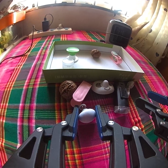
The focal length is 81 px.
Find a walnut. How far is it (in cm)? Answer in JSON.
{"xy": [68, 89], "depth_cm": 12.1}
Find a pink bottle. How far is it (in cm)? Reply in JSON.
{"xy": [116, 58], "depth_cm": 22.6}
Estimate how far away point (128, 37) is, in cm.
27.9
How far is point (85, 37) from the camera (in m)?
0.360
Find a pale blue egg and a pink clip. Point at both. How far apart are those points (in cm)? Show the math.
Pale blue egg: pixel (87, 115), depth ≈ 10.3 cm
Pink clip: pixel (81, 93), depth ≈ 12.3 cm
Offset in the image plane ≈ 3.0 cm
Depth offset = 12.3 − 10.3 = 2.0 cm
Straight-line distance = √(offset in the image plane² + depth offset²) = √(3.0² + 2.0²) = 3.6 cm
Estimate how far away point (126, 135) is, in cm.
6.2
